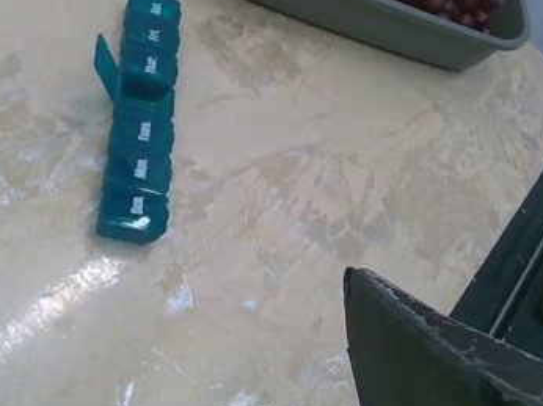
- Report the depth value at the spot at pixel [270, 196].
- 441 millimeters
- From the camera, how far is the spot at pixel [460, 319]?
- 475 millimeters
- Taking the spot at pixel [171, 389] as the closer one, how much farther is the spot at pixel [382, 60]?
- 239 millimeters
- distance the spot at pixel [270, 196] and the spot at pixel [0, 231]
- 188 millimeters
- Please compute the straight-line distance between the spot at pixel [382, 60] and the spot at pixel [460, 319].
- 246 millimeters
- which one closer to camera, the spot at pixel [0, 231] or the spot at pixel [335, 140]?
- The spot at pixel [0, 231]
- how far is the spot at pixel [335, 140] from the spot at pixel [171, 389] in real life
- 245 millimeters
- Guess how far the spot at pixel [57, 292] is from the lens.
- 335 millimeters
